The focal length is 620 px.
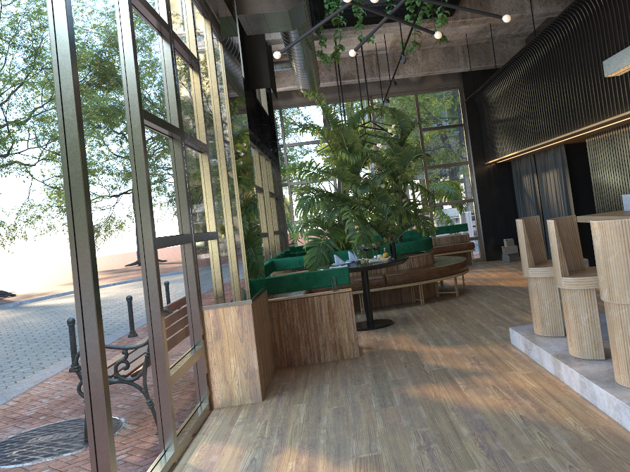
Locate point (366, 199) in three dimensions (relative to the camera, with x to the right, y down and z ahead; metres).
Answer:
(0.78, -0.56, 9.48)

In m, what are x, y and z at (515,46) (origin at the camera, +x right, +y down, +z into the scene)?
(4.05, -3.84, 12.05)

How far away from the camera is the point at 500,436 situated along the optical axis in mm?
3514

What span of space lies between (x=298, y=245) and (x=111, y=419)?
10.2 meters

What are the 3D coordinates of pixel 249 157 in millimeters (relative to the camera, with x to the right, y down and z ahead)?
(-598, -722, 5820)

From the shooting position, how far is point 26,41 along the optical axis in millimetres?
2684

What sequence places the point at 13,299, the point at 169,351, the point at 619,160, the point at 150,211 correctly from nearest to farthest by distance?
the point at 13,299 → the point at 150,211 → the point at 169,351 → the point at 619,160

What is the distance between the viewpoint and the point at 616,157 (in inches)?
306

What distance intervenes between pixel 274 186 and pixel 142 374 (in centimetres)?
544

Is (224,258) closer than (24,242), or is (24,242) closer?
(24,242)

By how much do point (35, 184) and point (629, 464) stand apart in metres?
2.91

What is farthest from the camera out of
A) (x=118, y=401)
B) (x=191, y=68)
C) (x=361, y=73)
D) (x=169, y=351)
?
(x=361, y=73)

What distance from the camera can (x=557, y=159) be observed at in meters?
9.85

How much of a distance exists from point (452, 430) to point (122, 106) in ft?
8.96

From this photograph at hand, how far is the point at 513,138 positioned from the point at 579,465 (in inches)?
333

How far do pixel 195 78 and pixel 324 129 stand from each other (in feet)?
14.8

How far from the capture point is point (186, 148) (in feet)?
16.3

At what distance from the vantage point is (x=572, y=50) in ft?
24.6

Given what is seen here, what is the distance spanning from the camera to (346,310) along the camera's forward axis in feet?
19.6

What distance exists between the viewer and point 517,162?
40.0ft

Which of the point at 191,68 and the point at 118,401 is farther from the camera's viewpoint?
the point at 191,68

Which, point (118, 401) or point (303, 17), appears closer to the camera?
point (118, 401)

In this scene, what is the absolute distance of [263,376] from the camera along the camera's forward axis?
5.21 meters
